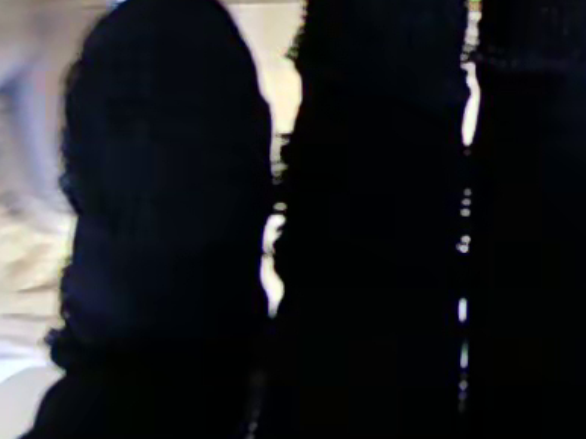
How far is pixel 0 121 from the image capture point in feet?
1.76

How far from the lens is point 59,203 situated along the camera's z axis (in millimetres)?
536

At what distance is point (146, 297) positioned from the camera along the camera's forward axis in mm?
88

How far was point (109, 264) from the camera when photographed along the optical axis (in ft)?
0.29

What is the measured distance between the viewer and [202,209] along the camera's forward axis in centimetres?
8.5

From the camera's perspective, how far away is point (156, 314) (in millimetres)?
89

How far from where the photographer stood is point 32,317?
0.52 meters

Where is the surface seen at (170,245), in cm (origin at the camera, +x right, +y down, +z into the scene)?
(-1.1, 0.2, 8.6)

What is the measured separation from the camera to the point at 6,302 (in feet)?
1.69

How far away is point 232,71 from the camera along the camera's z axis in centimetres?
8.5
